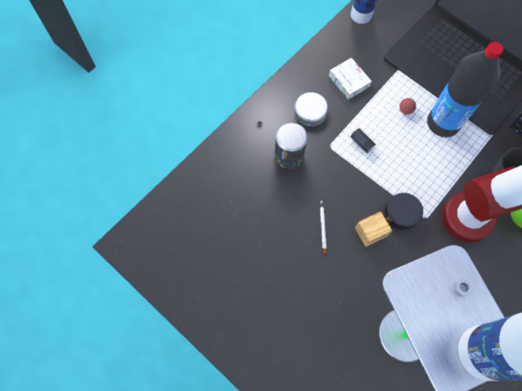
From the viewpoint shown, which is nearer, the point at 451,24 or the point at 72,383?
the point at 451,24

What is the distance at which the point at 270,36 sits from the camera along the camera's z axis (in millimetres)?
2415

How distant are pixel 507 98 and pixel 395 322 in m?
0.670

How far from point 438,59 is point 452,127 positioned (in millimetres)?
234

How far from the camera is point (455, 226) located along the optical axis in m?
1.207

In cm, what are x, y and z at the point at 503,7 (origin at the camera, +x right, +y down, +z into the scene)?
(62.7, -48.6, 133.9)

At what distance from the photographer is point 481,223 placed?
1170mm

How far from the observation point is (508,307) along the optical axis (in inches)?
46.31

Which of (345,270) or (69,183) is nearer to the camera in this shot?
(345,270)

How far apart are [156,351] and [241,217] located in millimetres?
916

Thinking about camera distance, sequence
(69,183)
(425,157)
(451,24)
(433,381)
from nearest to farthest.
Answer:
1. (433,381)
2. (425,157)
3. (451,24)
4. (69,183)

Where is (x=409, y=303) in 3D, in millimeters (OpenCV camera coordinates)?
(254, 184, 883)

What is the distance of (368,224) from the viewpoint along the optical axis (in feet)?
3.910

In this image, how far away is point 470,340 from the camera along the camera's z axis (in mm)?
815

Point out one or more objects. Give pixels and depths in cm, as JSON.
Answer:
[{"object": "ball", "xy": [407, 106], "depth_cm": 131.3}, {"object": "block", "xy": [373, 229], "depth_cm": 118.8}]

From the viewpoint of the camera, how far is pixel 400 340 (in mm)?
1141

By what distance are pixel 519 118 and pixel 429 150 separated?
23.1cm

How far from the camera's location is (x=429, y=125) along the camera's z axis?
4.358 feet
